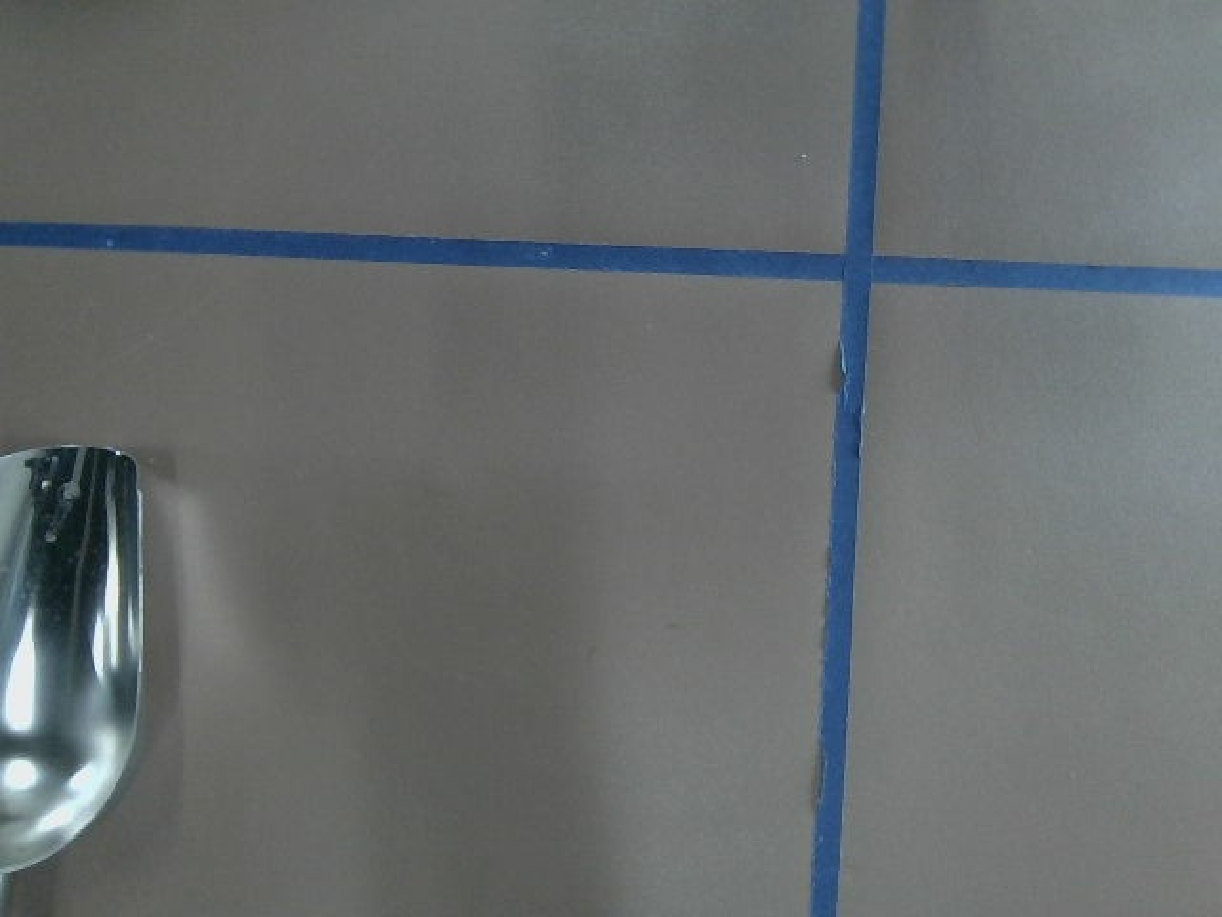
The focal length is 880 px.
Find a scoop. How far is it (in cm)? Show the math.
Location: (69, 497)
Edges: (71, 447), (71, 839)
Size in the image = 839 - 447 = 392 px
Physical size ≈ 14.5 cm
Distance = focal length * physical size / size in the image = 880 * 14.5 / 392 = 32.6 cm
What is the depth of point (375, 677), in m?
0.34
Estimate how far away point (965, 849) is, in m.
0.33
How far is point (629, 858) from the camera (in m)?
0.34
